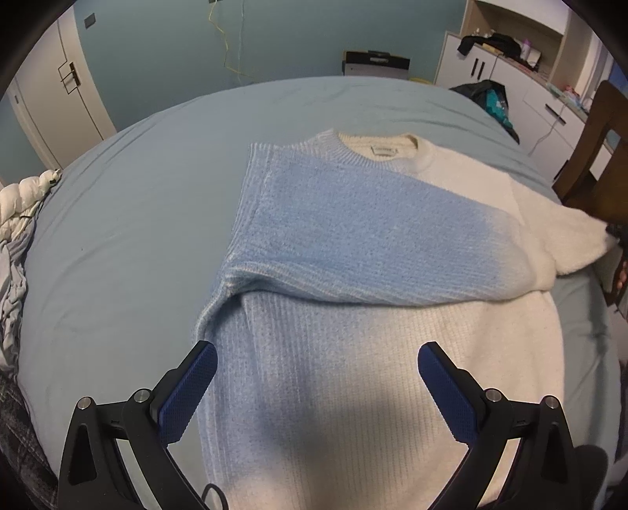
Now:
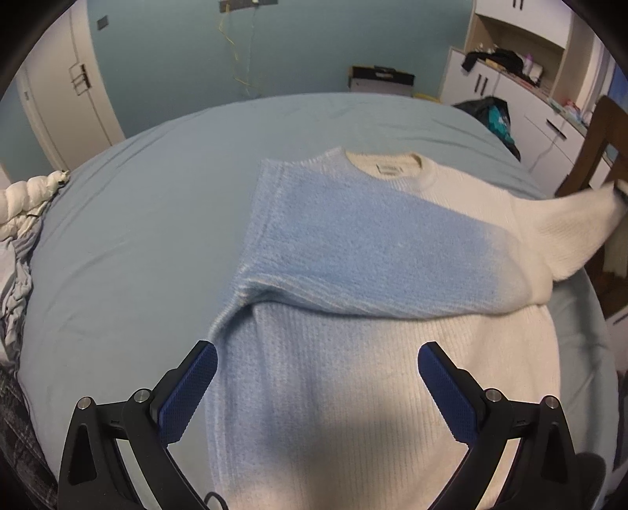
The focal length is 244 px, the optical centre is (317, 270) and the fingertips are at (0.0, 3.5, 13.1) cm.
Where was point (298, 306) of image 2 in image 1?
[289, 295]
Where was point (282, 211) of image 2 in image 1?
[271, 195]
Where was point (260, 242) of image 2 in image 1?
[248, 228]
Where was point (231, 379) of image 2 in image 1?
[221, 373]
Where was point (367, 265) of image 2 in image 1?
[361, 250]
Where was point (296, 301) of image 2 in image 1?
[286, 289]
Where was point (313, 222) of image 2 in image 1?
[304, 206]
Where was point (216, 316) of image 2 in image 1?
[203, 308]
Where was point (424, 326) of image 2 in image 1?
[423, 313]
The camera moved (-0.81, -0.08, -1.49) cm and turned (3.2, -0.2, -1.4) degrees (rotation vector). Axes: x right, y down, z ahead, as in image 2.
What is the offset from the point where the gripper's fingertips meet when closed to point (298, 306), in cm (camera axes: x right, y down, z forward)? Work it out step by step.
In image 1: (289, 295)
Lens distortion: small
Corrected for the turn = (289, 295) rotated by (-3.2, 0.2, 1.4) degrees = (289, 308)
Shift in x = 289 - 298 = -9 px, too small to triangulate
Depth by eye ≈ 25.1 cm
Right of the camera = (x - centre x) × depth / focal length = (298 - 317) × 25.1 / 244 = -2.0 cm
Down from the camera = (y - centre y) × depth / focal length = (306 - 270) × 25.1 / 244 = 3.7 cm
From the fingertips = (right, down, depth) - fingertips = (-2.0, 3.7, 25.1) - (0.0, 3.5, 13.1) = (-2.0, 0.2, 12.0) cm
Is that point where the fingertips would close? no
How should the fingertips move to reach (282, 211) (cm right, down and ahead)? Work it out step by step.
In image 1: (271, 195)
Lens distortion: small
Corrected for the turn = (271, 195) rotated by (-3.2, 0.2, 1.4) degrees = (274, 209)
Shift in x = 274 - 282 = -8 px, too small to triangulate
Depth by eye ≈ 32.1 cm
Right of the camera ≈ -4.9 cm
Down from the camera ≈ -8.1 cm
From the fingertips = (right, down, depth) - fingertips = (-4.9, -8.1, 32.1) - (0.0, 3.5, 13.1) = (-4.9, -11.6, 19.0) cm
Is that point where the fingertips would close? no
